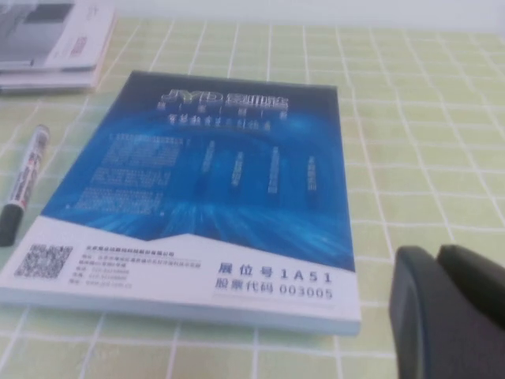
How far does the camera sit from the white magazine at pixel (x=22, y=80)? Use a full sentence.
The distance from the camera to the white magazine at pixel (x=22, y=80) is 20.2 inches.
